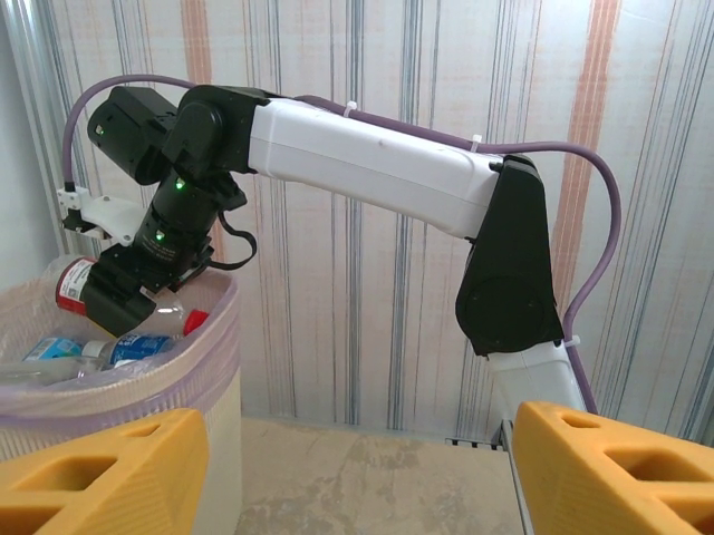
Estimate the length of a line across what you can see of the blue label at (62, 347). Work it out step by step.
Physical size ≈ 5.2 cm
Endpoints: (32, 349), (81, 346)
Size in pixels = √((81 - 32)² + (349 - 346)²) = 49 px
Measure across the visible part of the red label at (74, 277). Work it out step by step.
Physical size ≈ 5.5 cm
Endpoints: (69, 310), (78, 258)
Size in pixels = √((78 - 69)² + (310 - 258)²) = 53 px
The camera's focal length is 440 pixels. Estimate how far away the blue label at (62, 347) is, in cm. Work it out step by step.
Distance from the camera = focal length × physical size / size in pixels = 440 × 5.2 / 49 = 46.7 cm
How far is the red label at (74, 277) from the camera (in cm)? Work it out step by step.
Distance from the camera = focal length × physical size / size in pixels = 440 × 5.5 / 53 = 45.7 cm
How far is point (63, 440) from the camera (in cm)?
29.5
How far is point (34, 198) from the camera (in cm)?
72.4
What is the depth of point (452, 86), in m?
0.563
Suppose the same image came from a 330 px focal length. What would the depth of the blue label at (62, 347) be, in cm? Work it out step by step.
Distance from the camera = focal length × physical size / size in pixels = 330 × 5.2 / 49 = 35.0 cm
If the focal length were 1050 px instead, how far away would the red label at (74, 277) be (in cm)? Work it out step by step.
Distance from the camera = focal length × physical size / size in pixels = 1050 × 5.5 / 53 = 109.0 cm
